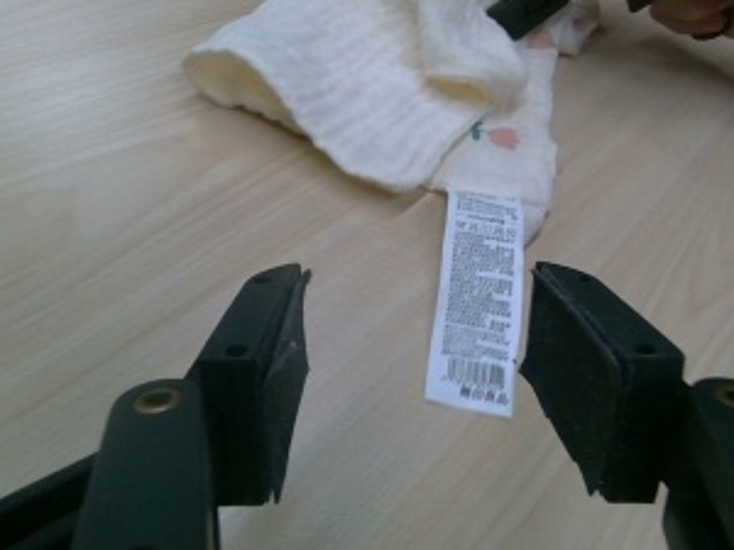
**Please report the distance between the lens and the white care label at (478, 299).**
7.5 in

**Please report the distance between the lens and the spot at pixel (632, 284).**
8.3 in

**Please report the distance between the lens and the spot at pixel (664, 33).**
14.4 in

